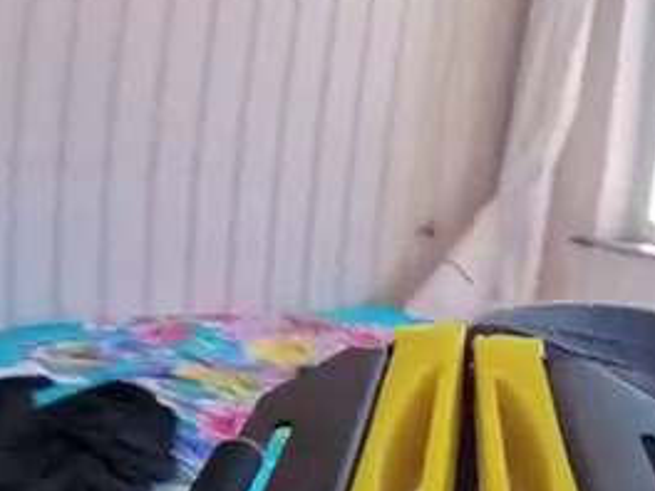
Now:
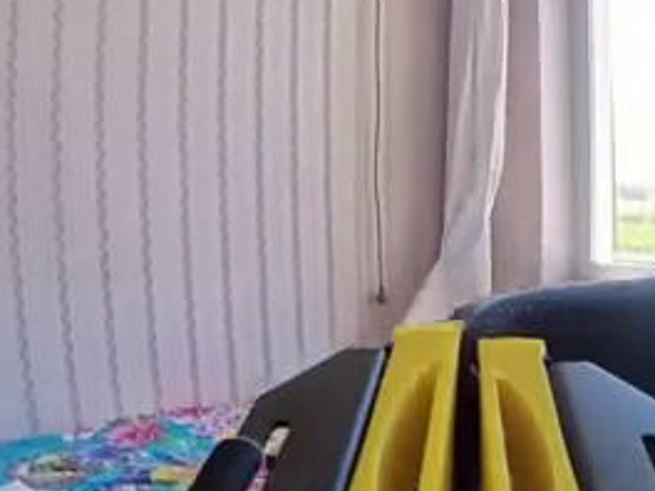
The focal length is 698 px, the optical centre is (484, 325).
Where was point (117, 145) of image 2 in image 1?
[184, 35]
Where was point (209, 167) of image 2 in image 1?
[275, 72]
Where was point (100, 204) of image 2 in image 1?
[158, 93]
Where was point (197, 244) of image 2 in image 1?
[251, 149]
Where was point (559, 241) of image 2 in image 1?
[618, 196]
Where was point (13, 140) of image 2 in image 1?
[77, 15]
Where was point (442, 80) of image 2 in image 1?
[521, 22]
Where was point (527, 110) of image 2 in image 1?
[605, 61]
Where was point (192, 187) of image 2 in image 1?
[254, 89]
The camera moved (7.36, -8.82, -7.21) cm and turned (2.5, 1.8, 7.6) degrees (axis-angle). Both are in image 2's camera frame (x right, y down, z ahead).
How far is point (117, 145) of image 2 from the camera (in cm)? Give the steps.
In image 1: (184, 35)
Lens distortion: too large to triangulate
Estimated depth: about 183.4 cm
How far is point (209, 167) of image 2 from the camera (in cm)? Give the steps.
In image 1: (275, 72)
Lens distortion: too large to triangulate
Estimated depth: about 203.9 cm
